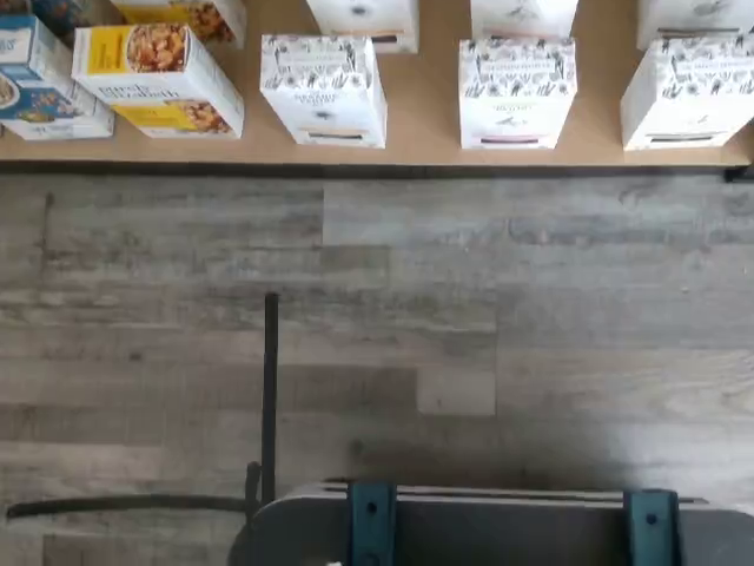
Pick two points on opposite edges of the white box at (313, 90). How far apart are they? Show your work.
True size ~ 14.0 cm
Edges: (260, 90), (381, 92)
Size in the image = sqrt((381 - 260)**2 + (92 - 90)**2) = 121 px
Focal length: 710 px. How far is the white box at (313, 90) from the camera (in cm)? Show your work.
Distance = focal length * true size / size in the image = 710 * 14.0 / 121 = 82.1 cm
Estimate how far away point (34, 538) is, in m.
1.002
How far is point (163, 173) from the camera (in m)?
1.049
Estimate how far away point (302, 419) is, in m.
0.982
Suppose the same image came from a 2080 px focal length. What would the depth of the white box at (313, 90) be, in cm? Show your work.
Distance = focal length * true size / size in the image = 2080 * 14.0 / 121 = 240.7 cm
